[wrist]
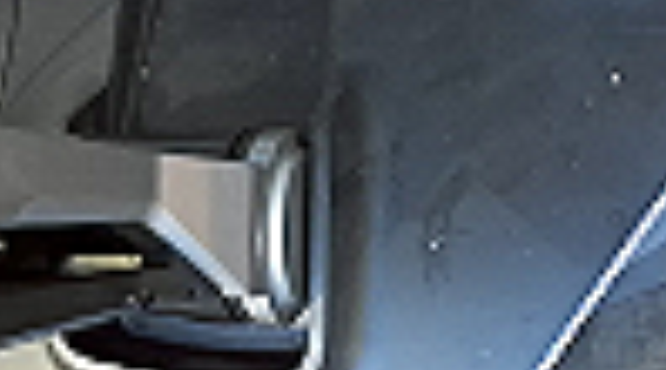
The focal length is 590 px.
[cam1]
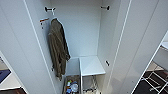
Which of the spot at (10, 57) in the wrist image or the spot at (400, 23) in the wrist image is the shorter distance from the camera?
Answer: spot at (400, 23) in the wrist image
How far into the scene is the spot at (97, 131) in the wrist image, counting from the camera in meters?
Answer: 0.471
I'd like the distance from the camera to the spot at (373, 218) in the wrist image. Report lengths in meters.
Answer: 0.407
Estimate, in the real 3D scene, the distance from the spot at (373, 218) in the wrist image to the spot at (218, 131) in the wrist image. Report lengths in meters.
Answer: 0.153
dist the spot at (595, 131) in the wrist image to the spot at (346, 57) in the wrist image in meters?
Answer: 0.174
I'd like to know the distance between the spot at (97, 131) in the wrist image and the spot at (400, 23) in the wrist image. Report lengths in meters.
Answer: 0.255
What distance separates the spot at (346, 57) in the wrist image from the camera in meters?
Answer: 0.432
